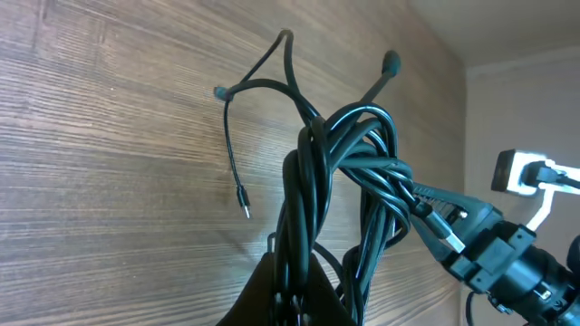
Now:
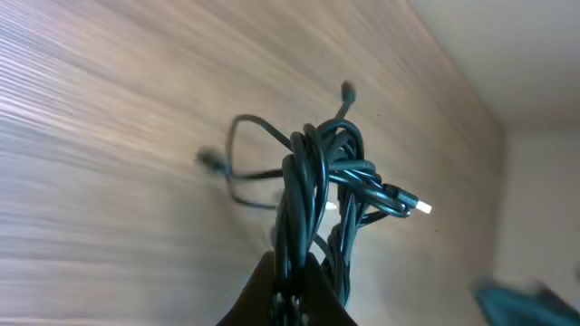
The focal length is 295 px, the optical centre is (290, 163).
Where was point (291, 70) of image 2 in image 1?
[211, 16]
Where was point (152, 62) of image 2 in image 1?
[26, 20]
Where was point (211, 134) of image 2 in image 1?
[127, 99]
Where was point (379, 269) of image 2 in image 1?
[345, 214]
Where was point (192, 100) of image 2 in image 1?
[93, 62]
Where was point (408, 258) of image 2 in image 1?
hidden
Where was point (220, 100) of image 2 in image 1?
[130, 58]
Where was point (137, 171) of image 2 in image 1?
[40, 152]
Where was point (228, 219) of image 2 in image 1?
[168, 189]
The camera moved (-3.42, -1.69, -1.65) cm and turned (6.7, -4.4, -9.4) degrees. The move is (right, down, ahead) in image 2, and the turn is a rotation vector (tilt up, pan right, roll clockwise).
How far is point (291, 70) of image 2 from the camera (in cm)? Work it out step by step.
Same point in image 1: (211, 16)
Lens distortion: small
With the camera's turn undone = (211, 16) rotated by (-6.7, 4.4, 9.4) degrees = (259, 50)
Shift in x = 259 - 291 = -32 px
Pixels from centre = 259 - 290 = -31 px
Depth = (focal length * move right - pixels from centre * move ahead) / shift = (295 * (-3.42) - (-31) * (-1.65)) / (-32) = (-1008.9 - 51.15) / (-32) = -1060.05 / (-32) = 33.1 cm
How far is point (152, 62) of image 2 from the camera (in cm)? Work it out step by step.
Same point in image 1: (26, 20)
Lens distortion: small
With the camera's turn undone = (26, 20) rotated by (-6.7, 4.4, 9.4) degrees = (97, 33)
Shift in x = 97 - 152 = -55 px
Pixels from centre = 97 - 290 = -193 px
Depth = (focal length * move right - pixels from centre * move ahead) / shift = (295 * (-3.42) - (-193) * (-1.65)) / (-55) = (-1008.9 - 318.45) / (-55) = -1327.35 / (-55) = 24.1 cm
